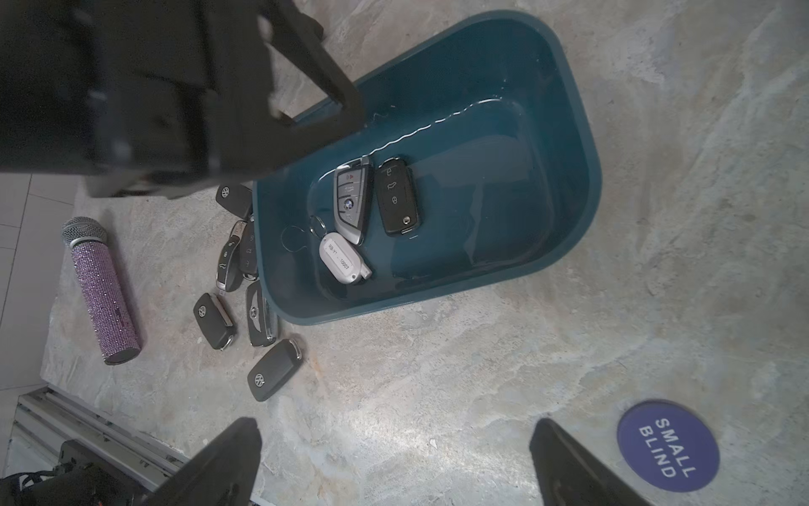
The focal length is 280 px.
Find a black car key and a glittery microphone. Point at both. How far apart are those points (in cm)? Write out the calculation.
Black car key: at (397, 196), depth ≈ 25.1 cm
Glittery microphone: at (102, 288), depth ≈ 41.4 cm
Difference across the image ≈ 43.9 cm
Depth difference = 41.4 − 25.1 = 16.3 cm
Total distance = √(difference across the image² + depth difference²) = √(43.9² + 16.3²) = 46.8 cm
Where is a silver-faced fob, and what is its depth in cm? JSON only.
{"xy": [351, 202], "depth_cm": 27.3}
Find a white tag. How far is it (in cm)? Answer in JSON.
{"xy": [342, 257], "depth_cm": 27.0}
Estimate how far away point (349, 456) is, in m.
0.260
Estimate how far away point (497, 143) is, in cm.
23.6
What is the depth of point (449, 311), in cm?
24.0
